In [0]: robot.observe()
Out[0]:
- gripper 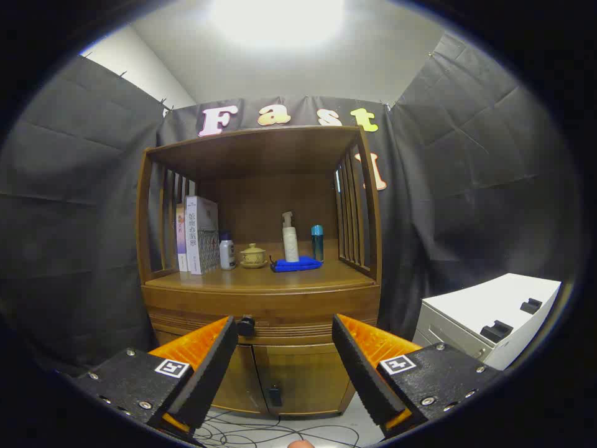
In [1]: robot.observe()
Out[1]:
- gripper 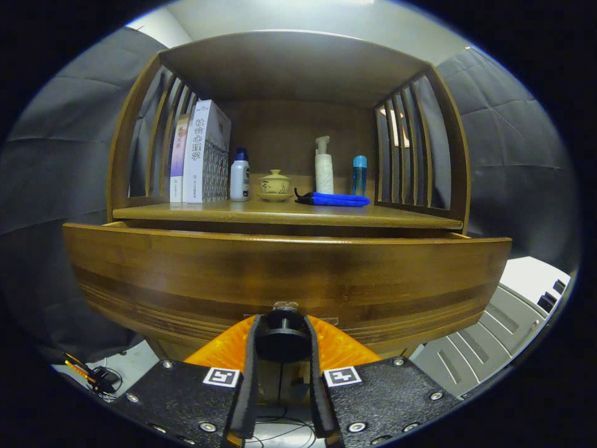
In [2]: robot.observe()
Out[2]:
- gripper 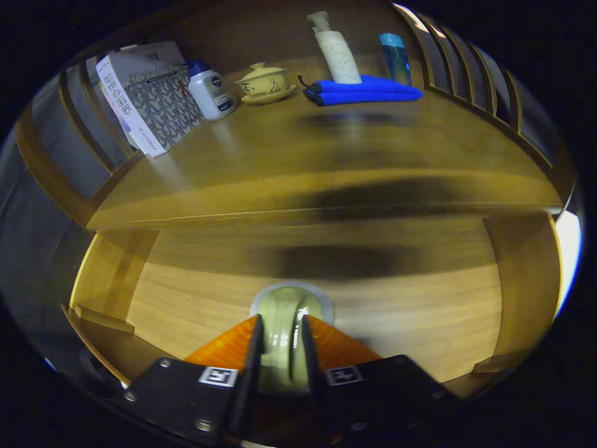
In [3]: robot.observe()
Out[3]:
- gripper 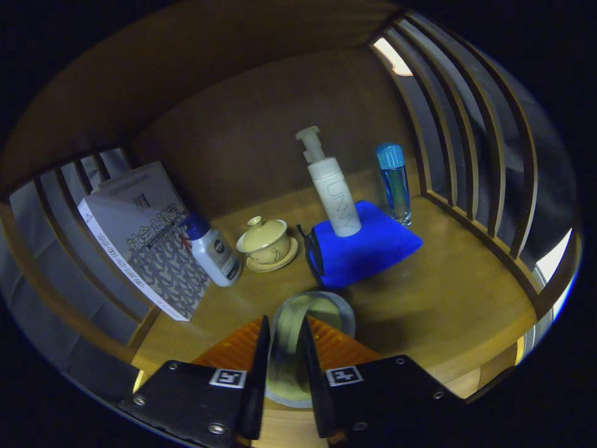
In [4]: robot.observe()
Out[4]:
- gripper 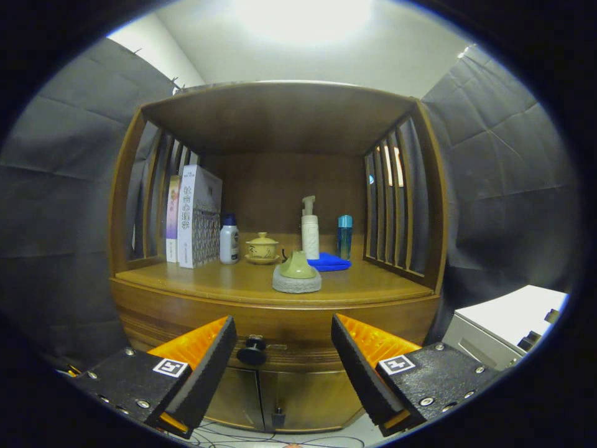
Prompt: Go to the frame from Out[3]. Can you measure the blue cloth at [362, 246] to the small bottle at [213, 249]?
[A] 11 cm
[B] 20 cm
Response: [B]

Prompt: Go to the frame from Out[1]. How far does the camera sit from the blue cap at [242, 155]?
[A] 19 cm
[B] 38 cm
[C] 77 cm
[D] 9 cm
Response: [B]

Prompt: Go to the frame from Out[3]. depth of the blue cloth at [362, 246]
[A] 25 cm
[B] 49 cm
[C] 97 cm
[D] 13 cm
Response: [A]

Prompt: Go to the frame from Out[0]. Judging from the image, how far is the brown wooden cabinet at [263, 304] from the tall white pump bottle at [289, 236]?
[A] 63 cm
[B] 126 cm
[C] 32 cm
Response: [C]

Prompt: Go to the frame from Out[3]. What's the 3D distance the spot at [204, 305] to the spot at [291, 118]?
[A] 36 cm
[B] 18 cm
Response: [A]

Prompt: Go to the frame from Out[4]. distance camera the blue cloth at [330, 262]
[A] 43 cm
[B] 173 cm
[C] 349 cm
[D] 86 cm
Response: [A]

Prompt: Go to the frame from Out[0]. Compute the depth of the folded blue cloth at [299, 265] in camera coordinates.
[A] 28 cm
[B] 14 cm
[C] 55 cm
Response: [C]

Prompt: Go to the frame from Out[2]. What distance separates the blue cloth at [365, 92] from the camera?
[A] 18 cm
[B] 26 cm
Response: [A]

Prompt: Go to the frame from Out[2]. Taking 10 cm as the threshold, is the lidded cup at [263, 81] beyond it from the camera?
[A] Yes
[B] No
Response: [A]

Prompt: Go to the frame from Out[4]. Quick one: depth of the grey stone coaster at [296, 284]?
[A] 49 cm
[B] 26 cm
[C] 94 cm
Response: [B]

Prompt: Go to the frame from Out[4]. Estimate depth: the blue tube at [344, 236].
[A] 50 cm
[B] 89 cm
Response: [A]

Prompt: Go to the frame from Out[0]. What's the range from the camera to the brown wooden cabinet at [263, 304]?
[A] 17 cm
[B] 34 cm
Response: [B]

